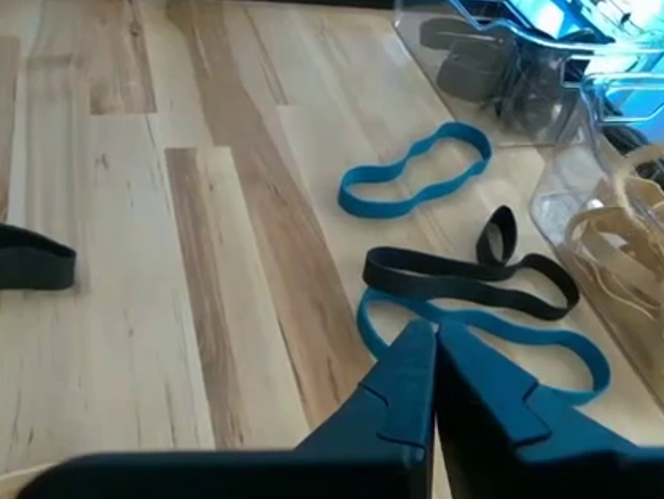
> The surface at x=239, y=327 — depth (centimeters)? A rough figure will do.
around 29cm
> Can you estimate how far the surface at x=655, y=233 is from the surface at x=239, y=327 (centimeters)? A rough figure will do.
around 29cm
> Which one is deeper in the image, the surface at x=255, y=7 or the surface at x=164, y=362?
the surface at x=255, y=7
> Distance of the surface at x=93, y=225 from the lens (centimeters)? A rough figure will do.
around 32cm
